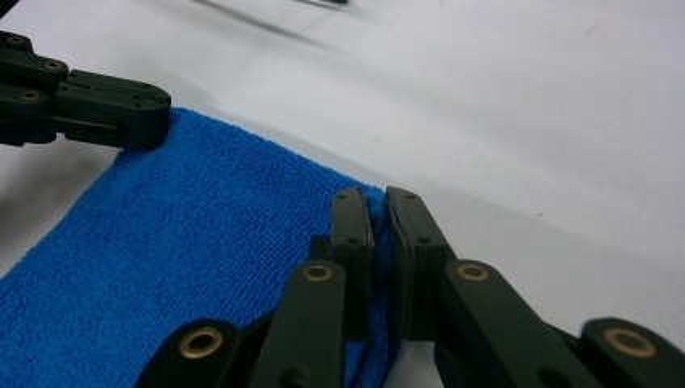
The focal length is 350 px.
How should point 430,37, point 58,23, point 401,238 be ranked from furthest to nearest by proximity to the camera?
1. point 58,23
2. point 430,37
3. point 401,238

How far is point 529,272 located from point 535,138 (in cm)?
4.4

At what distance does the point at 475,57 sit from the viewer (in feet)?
0.437

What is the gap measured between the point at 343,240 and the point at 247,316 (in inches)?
1.57

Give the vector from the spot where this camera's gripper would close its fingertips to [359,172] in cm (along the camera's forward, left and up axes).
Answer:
(1.8, 0.2, 1.4)

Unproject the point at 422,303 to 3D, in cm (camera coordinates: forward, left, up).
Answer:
(7.6, -1.7, -2.4)

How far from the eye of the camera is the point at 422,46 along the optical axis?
14.4cm

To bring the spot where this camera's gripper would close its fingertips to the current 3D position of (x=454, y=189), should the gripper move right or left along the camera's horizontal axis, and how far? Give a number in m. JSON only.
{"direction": "right", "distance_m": 0.028}

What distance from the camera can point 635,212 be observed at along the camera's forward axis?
0.095 m

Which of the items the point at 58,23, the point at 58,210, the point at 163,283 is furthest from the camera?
the point at 58,23

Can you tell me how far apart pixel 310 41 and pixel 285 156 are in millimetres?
78

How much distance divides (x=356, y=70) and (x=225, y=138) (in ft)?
0.204

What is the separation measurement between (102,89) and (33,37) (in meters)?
0.227

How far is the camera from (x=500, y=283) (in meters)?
0.064

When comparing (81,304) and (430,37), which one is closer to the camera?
(81,304)

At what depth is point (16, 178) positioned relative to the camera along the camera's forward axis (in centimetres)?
21.2

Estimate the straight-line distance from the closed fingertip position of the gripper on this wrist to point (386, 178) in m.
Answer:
0.019

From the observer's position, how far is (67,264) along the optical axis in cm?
13.2

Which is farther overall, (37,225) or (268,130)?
(37,225)

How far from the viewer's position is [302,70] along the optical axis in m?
0.163

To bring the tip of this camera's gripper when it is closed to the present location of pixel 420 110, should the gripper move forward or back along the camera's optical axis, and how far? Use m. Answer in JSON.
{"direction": "forward", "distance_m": 0.020}

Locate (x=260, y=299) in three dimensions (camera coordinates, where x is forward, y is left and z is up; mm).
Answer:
(95, 22, -29)

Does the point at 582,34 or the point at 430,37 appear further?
the point at 430,37

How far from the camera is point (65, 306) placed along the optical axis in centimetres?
11.9

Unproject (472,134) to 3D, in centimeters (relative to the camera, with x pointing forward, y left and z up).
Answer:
(12.1, -4.5, 2.0)

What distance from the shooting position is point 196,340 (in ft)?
0.187

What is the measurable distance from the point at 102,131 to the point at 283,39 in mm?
93
